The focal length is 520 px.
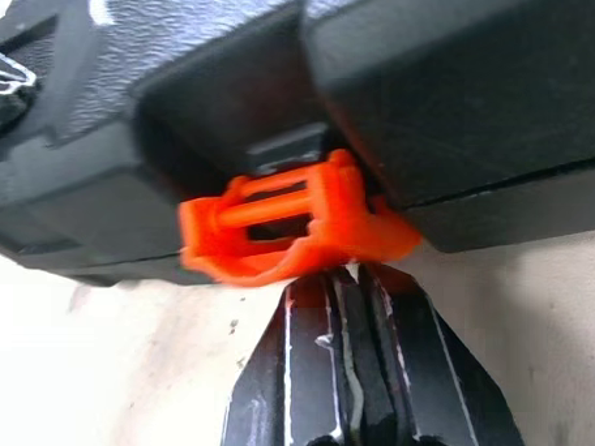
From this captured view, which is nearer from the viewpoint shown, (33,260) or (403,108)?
(403,108)

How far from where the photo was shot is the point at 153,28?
0.09 metres

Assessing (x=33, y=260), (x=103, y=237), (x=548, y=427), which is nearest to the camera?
(x=548, y=427)

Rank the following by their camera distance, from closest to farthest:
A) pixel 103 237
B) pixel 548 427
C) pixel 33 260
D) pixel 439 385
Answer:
pixel 439 385 < pixel 548 427 < pixel 103 237 < pixel 33 260

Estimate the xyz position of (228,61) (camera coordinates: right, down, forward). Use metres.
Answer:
(-0.010, -0.023, 0.074)

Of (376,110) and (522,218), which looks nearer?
(376,110)

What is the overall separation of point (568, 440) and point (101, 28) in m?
0.11

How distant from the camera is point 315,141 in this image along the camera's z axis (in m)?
0.08

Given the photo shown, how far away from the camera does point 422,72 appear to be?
6.1 cm

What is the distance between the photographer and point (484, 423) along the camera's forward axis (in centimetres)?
5.8

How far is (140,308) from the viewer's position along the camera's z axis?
0.511 feet

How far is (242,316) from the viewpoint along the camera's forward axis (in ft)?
0.43

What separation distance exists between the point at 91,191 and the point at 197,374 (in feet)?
0.20

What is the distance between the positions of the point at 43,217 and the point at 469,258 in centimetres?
8.9

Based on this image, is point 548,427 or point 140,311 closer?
point 548,427

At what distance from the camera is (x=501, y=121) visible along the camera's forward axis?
0.07m

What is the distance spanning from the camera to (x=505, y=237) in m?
0.09

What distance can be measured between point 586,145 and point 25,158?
103 millimetres

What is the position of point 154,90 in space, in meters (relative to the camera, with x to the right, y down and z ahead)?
(-0.023, -0.021, 0.081)

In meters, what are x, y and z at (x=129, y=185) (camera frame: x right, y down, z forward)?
(-0.029, -0.006, 0.089)

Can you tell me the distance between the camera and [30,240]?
13.0cm

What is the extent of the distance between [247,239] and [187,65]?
0.03m

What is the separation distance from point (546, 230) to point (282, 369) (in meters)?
0.06
